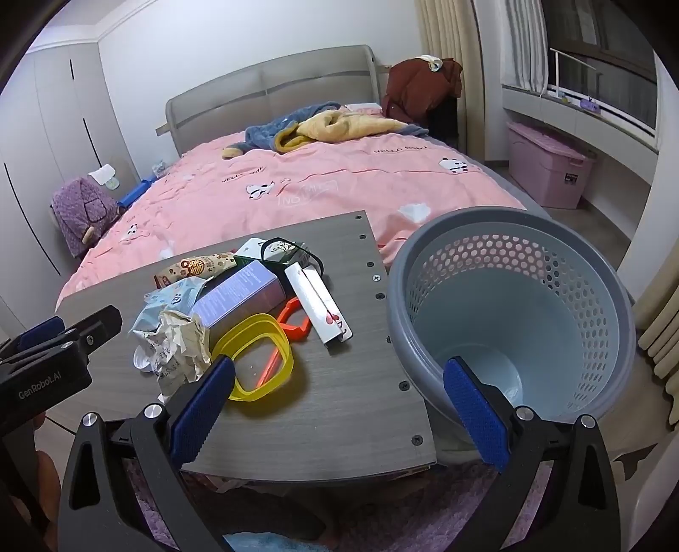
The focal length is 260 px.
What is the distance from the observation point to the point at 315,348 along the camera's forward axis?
0.706ft

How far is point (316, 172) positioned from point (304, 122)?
1.998ft

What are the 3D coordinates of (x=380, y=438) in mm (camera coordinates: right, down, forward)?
(28, 105, 154)

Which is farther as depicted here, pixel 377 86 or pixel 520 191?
pixel 377 86

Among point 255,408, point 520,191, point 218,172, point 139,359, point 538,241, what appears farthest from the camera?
point 218,172

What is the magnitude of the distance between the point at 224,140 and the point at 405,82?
134.4 centimetres

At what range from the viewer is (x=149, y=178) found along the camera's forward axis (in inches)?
62.38

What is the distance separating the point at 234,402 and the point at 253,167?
35.17 inches

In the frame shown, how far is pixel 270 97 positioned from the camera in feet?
5.646

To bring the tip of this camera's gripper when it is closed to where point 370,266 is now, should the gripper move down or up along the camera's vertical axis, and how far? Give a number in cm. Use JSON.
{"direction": "up", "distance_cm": 5.6}

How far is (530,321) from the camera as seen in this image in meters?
0.313

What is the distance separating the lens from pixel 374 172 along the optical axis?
574 mm

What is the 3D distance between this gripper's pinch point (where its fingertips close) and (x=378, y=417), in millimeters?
72

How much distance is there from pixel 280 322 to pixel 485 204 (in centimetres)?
50.2

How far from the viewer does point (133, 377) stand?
213mm

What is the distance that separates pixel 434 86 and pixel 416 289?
4.735 feet

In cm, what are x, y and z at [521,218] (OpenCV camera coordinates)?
(22.6, -8.2, 25.9)

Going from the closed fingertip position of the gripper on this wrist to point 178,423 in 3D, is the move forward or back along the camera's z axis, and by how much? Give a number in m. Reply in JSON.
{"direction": "back", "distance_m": 0.070}

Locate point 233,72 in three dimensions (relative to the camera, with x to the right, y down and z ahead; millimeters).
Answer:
(-904, -1804, 1523)

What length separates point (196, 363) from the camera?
17.3 cm

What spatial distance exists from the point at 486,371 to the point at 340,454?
33.8cm

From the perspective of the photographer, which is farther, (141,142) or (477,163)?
(141,142)

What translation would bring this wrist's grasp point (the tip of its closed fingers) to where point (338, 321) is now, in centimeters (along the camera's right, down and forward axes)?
(-0.2, -0.6, 9.0)

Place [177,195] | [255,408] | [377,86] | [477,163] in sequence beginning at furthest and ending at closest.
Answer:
1. [377,86]
2. [177,195]
3. [477,163]
4. [255,408]

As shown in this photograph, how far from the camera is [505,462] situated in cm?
5.0

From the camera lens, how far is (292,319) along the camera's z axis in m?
0.240

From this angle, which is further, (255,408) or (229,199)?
(229,199)
